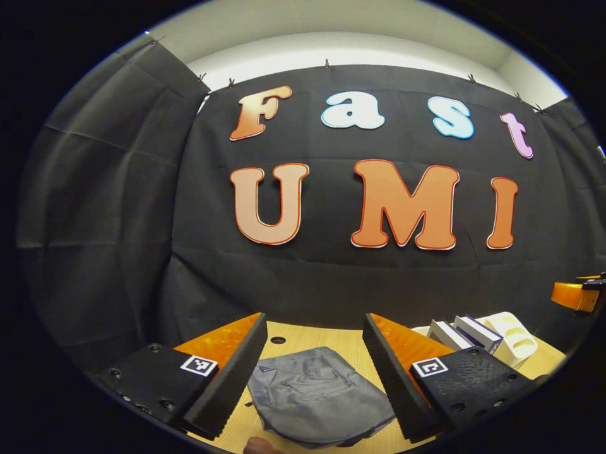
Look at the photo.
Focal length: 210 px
Which is further into the scene, the spot at (x=302, y=304) or the spot at (x=442, y=268)? -> The spot at (x=302, y=304)
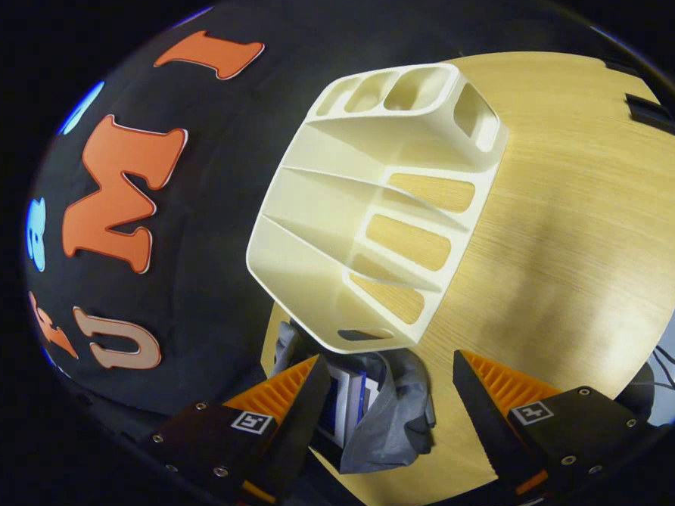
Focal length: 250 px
Which is further into the scene, the spot at (x=554, y=296) or the spot at (x=484, y=274)? -> The spot at (x=484, y=274)
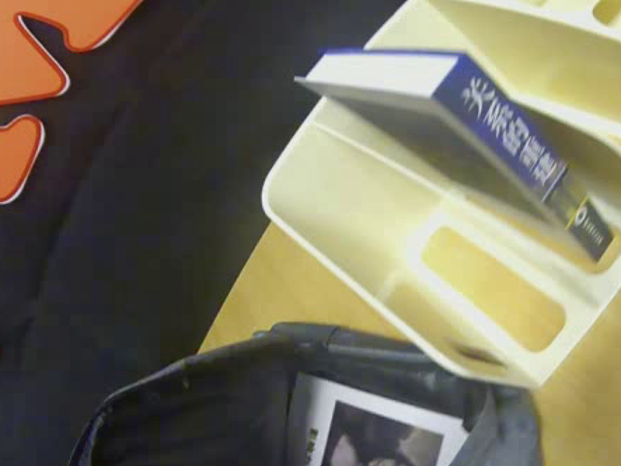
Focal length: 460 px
Which is further into the scene, the spot at (x=224, y=173) or the spot at (x=454, y=108)? -> The spot at (x=224, y=173)
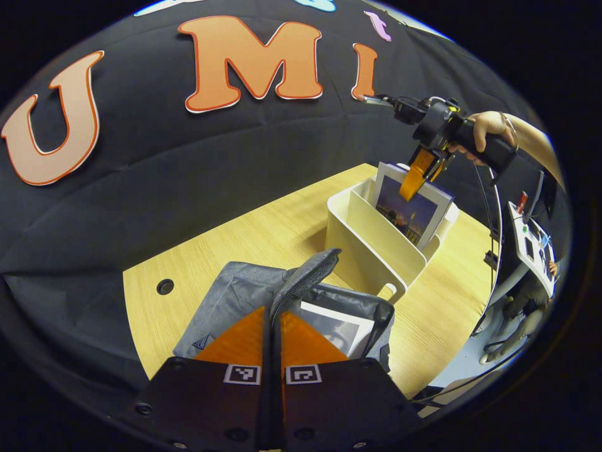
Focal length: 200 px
Which is further into the scene, the spot at (x=150, y=338) or the spot at (x=250, y=365)? -> The spot at (x=150, y=338)
